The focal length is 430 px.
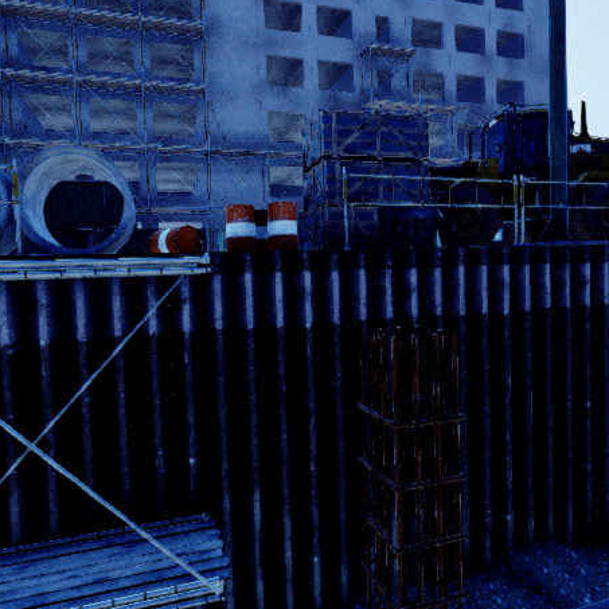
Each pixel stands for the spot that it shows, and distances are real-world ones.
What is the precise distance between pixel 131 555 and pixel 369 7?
38461 mm

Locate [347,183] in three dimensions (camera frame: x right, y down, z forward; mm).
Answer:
(812, -2340, 8325)

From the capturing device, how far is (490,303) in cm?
856

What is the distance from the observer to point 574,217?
12.6m

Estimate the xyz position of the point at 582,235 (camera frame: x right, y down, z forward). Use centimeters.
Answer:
(777, -194, 1261)

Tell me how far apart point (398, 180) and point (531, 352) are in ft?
14.2

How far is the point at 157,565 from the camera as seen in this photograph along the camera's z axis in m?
5.56

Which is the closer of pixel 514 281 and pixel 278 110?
pixel 514 281

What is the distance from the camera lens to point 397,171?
28.5ft

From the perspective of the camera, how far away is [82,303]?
6046 mm

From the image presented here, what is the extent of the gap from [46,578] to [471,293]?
7997mm

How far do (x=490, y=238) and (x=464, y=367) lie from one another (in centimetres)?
543

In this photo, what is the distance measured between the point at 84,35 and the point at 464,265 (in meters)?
30.2

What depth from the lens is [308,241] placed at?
877 cm

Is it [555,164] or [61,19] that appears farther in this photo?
[61,19]

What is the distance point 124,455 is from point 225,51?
3081cm

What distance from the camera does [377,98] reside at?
3354cm

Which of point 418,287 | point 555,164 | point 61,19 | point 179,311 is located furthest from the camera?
point 61,19

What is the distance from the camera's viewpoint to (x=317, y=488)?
7.42 m

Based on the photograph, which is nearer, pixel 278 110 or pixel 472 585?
pixel 472 585

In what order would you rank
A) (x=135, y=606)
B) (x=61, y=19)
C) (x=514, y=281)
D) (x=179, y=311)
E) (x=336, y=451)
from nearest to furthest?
(x=135, y=606) → (x=179, y=311) → (x=336, y=451) → (x=514, y=281) → (x=61, y=19)

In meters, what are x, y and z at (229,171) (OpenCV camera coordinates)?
(-5.39, -9.47, 30.07)

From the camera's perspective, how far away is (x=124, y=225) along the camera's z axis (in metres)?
6.66
